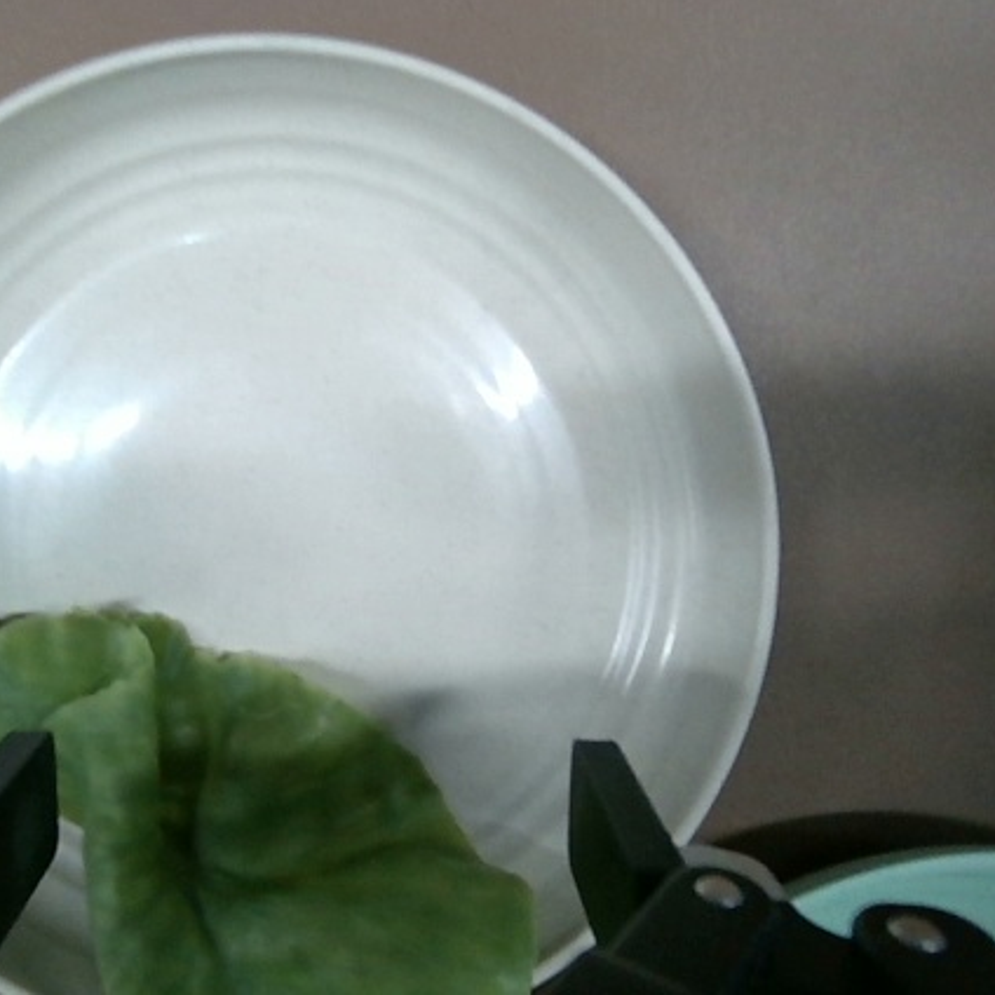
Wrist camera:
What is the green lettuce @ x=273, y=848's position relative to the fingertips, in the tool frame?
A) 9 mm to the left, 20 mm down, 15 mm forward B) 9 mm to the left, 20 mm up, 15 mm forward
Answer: A) 9 mm to the left, 20 mm down, 15 mm forward
